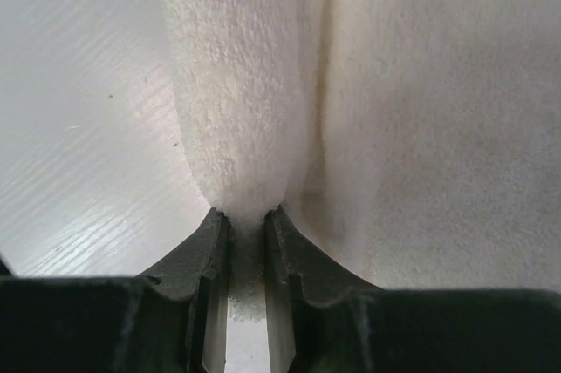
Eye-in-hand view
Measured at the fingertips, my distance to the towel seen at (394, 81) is 70 mm.
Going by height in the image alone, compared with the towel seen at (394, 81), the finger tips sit lower.
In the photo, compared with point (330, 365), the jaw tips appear higher.
